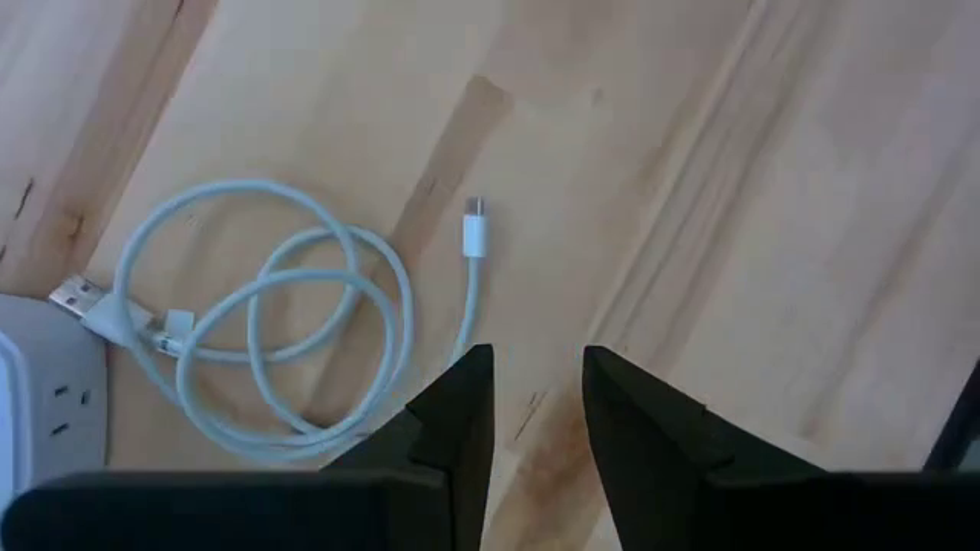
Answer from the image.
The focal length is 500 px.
The fingertips would draw even with the power strip at (39, 406) after a forward move of 28 millimetres.
Compared with the fingertips, the power strip at (39, 406) sits off to the side by 147 millimetres to the left.
The approach depth from the fingertips to the plug at (475, 234) is about 96 millimetres.
Relative to the jaws, the side-to-side position of the plug at (475, 234) is 18 millimetres to the left.
